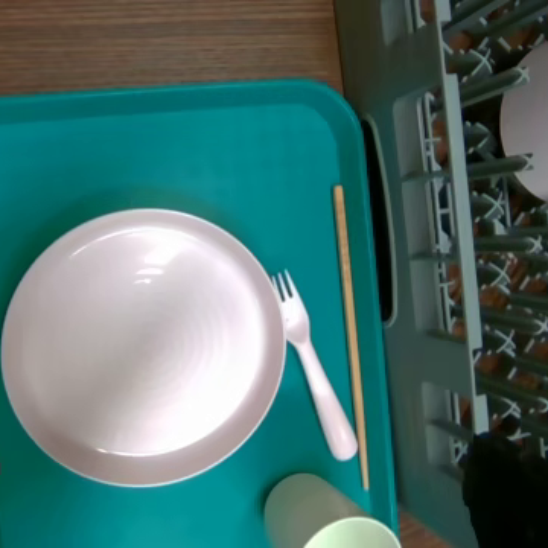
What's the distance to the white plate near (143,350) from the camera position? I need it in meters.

Looks like 0.344 meters.

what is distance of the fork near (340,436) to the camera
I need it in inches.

Somewhere near 14.9 inches.

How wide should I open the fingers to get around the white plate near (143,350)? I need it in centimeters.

18.6 centimeters wide.

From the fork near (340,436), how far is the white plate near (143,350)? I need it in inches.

~6.4 inches

